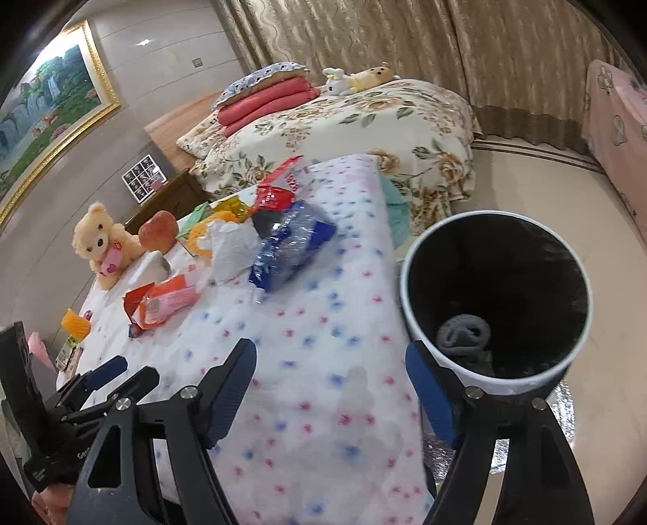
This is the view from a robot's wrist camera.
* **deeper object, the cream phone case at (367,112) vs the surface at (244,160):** Cream phone case not visible.
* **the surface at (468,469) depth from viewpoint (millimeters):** 41
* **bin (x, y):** (495,301)
